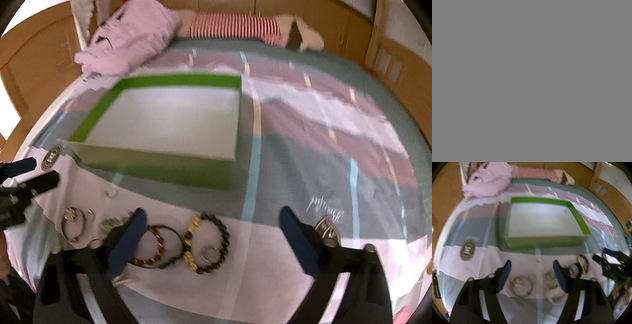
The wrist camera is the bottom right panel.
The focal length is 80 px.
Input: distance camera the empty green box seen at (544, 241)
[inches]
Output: 8.0 inches
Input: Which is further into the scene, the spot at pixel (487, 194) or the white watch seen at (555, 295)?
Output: the spot at pixel (487, 194)
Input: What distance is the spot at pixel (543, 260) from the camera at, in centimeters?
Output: 22.5 centimeters
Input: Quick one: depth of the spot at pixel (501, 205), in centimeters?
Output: 34.1 centimeters
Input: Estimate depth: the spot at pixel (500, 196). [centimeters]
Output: 39.7 centimeters
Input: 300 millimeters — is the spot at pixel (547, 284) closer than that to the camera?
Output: yes
